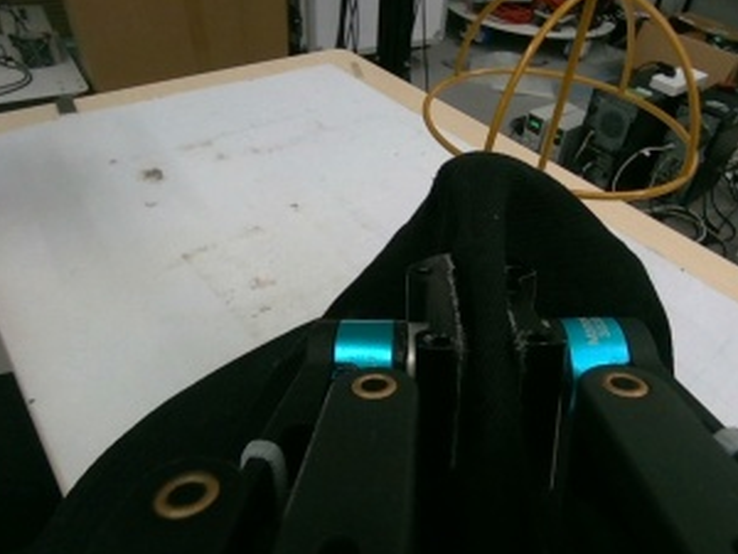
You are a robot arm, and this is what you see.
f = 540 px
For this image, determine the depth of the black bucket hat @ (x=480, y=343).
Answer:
8.5 cm
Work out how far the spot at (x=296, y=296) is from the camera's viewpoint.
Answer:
44.4 cm
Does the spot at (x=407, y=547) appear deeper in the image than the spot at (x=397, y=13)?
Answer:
nope
